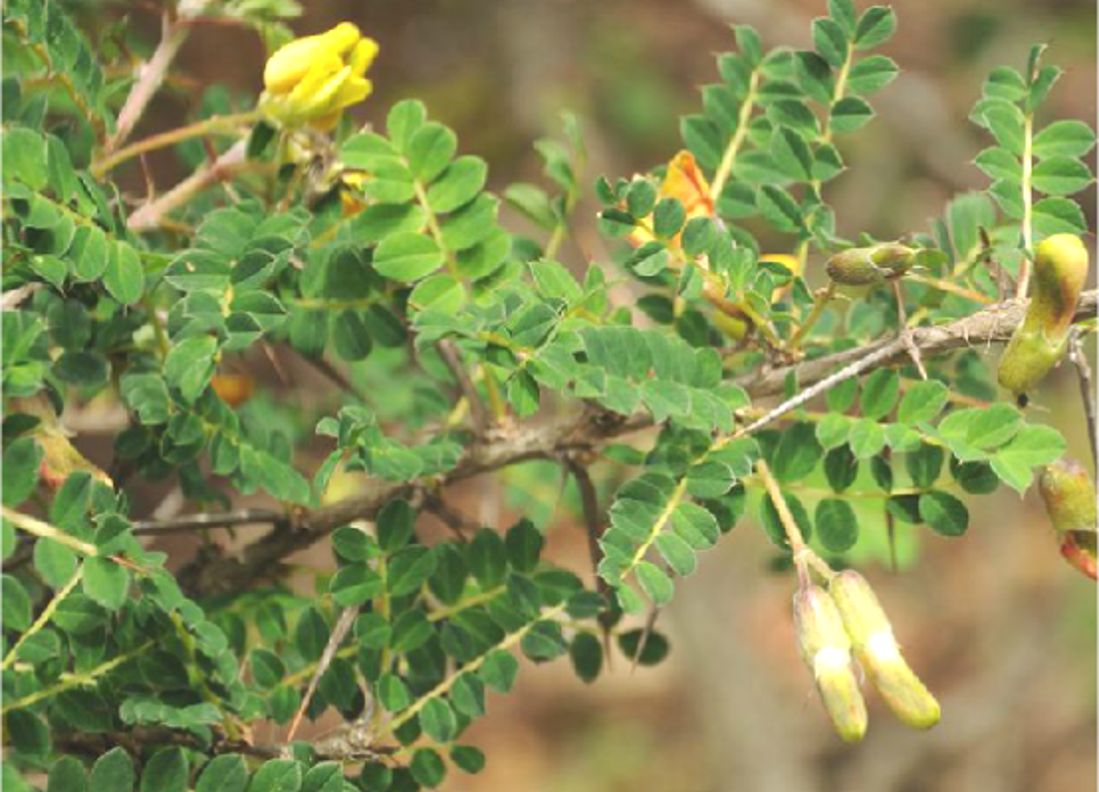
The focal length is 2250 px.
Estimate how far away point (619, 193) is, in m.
0.330
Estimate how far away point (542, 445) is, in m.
0.346
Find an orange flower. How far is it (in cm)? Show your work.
Location: (683, 191)
Endpoints: (639, 247), (699, 167)
Size in pixels = √((699 - 639)² + (247 - 167)²) = 100 px
True size ≈ 1.5 cm
Depth = focal length × true size / size in pixels = 2250 × 1.5 / 100 = 33.8 cm
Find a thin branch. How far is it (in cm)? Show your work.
Location: (207, 523)
Endpoints: (133, 528), (284, 515)
Size in pixels = √((284 - 133)² + (528 - 515)²) = 152 px
True size ≈ 2.4 cm
Depth = focal length × true size / size in pixels = 2250 × 2.4 / 152 = 35.5 cm
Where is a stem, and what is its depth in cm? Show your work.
Location: (1026, 207)
Endpoints: (1024, 296), (1030, 114)
Size in pixels = √((1030 - 1024)² + (296 - 114)²) = 182 px
True size ≈ 2.7 cm
Depth = focal length × true size / size in pixels = 2250 × 2.7 / 182 = 33.4 cm
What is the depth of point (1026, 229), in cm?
33.3
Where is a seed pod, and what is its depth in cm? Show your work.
Location: (1046, 314)
Endpoints: (1016, 396), (1072, 235)
Size in pixels = √((1072 - 1016)² + (396 - 235)²) = 170 px
True size ≈ 2.3 cm
Depth = focal length × true size / size in pixels = 2250 × 2.3 / 170 = 30.4 cm
